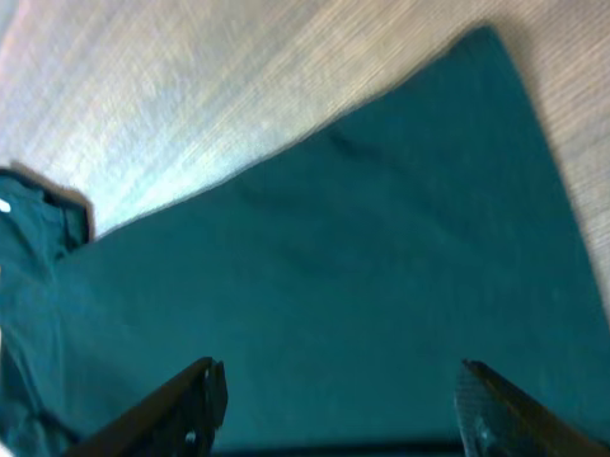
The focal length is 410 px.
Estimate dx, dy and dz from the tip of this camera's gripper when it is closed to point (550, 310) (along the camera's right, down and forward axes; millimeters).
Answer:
(110, 5, 93)

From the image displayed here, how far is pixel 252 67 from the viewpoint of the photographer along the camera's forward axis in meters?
0.27

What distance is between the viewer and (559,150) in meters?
0.18

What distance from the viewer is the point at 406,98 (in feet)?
0.70

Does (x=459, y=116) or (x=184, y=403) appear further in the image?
(x=459, y=116)

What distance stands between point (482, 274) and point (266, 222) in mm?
138

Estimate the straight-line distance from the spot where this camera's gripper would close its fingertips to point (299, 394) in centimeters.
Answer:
19.9

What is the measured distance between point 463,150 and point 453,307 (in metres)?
0.08

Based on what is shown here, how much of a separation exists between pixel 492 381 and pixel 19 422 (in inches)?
21.84

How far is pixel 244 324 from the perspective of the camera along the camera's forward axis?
11.67 inches

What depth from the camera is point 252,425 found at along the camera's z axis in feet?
1.00

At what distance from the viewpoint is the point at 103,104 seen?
1.149 feet

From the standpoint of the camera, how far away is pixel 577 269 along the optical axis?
0.18 m

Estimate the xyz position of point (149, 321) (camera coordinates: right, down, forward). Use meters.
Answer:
(-0.128, 0.077, 0.352)

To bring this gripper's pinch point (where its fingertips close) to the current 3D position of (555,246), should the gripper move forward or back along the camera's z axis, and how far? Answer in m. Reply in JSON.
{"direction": "forward", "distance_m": 0.089}

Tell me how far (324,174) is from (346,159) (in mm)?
17

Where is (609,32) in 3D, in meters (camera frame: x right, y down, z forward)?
(0.130, -0.084, 0.163)

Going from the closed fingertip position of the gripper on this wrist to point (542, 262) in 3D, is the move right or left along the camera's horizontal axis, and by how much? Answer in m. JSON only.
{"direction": "right", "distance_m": 0.105}

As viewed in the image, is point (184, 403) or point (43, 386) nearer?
point (184, 403)

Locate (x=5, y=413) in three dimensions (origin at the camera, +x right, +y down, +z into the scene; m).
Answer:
(-0.329, 0.205, 0.483)

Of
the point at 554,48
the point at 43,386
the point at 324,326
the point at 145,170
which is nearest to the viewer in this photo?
the point at 554,48

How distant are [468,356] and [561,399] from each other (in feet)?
0.15

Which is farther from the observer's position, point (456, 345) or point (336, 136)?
point (336, 136)

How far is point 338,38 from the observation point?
0.759 feet

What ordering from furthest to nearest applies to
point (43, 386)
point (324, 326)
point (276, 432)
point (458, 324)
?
1. point (43, 386)
2. point (276, 432)
3. point (324, 326)
4. point (458, 324)

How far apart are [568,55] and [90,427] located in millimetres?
488

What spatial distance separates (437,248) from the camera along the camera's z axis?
0.703 ft
